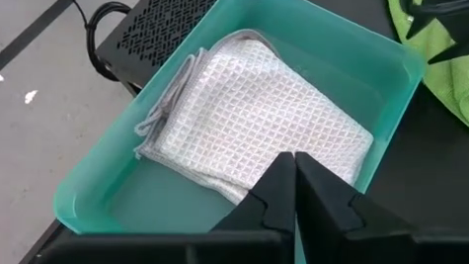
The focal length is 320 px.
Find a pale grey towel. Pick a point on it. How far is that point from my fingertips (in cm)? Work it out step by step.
Where the fingertips would meet: at (294, 168), depth ≈ 11.0 cm
Pale grey towel: at (254, 115), depth ≈ 28.1 cm
Forward = object depth − fingertip depth = 28.1 − 11.0 = 17.1 cm
Right of the fingertips ≈ -2.0 cm
Down from the fingertips ≈ -1.7 cm
Straight-line distance = √(forward² + right² + down²) = √(17.1² + (-2.0)² + (-1.7)²) = 17.3 cm
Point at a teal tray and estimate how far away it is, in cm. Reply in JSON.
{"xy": [343, 26], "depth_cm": 28.6}
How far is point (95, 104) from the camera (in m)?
1.234
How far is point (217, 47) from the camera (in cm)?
28.1
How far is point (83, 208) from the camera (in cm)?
24.1
